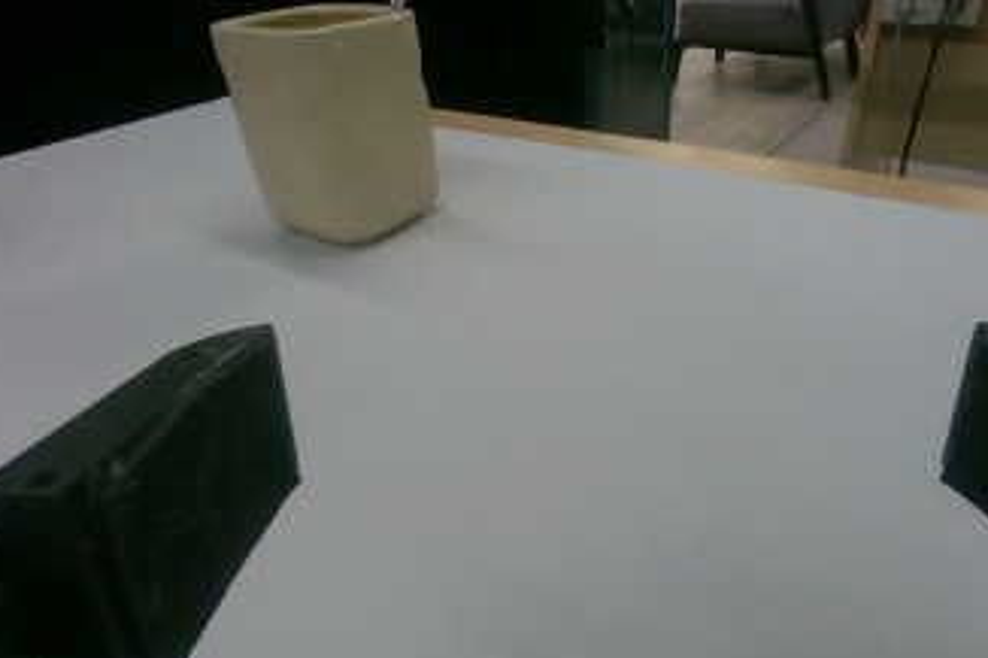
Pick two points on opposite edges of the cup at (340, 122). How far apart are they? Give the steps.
Real span: about 9.8 cm
Edges: (243, 140), (428, 106)
Span in pixels = sqrt((428 - 243)^2 + (140 - 106)^2) = 188 px
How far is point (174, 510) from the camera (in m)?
0.065
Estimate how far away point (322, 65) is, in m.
0.301
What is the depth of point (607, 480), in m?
0.212
